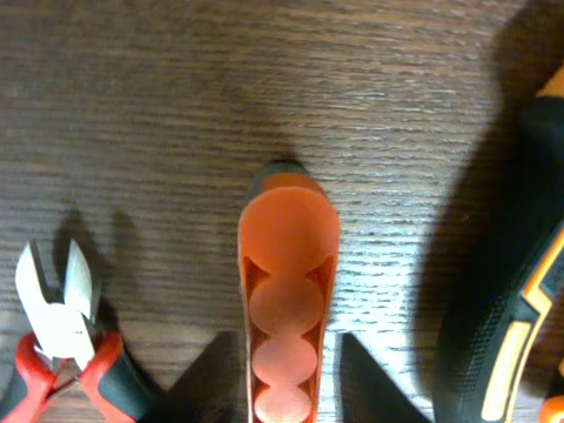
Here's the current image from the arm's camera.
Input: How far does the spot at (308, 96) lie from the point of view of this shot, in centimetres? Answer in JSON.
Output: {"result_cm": 8.4}
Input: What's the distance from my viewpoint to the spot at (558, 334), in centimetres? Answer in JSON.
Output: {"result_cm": 11.1}
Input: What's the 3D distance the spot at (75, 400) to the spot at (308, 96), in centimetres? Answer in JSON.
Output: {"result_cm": 10.6}
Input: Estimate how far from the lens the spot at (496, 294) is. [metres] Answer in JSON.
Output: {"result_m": 0.084}
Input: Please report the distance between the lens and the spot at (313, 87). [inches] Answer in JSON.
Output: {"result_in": 3.3}
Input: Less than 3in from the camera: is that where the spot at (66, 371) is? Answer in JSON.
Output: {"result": false}
